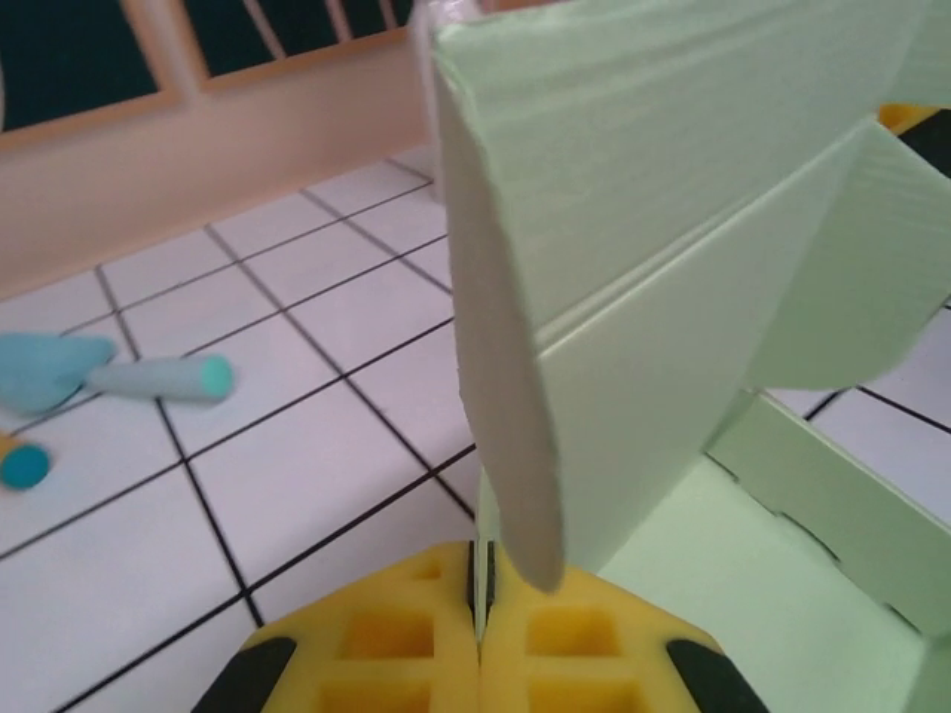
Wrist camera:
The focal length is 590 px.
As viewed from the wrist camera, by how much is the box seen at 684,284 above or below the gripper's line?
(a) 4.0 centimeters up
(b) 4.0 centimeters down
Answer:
(a)
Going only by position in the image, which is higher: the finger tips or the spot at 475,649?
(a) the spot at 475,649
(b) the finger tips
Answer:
(b)
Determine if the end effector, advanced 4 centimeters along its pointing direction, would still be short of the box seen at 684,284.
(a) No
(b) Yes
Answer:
(a)
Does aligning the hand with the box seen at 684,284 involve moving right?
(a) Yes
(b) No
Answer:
(a)
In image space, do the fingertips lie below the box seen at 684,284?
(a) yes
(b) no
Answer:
(a)
